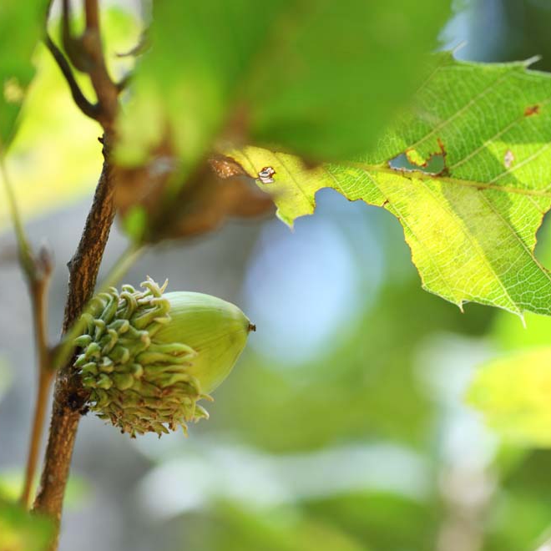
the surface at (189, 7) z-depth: 13.3 cm
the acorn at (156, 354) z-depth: 19.1 cm
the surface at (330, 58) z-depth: 13.2 cm
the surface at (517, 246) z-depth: 18.5 cm
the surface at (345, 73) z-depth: 13.2 cm
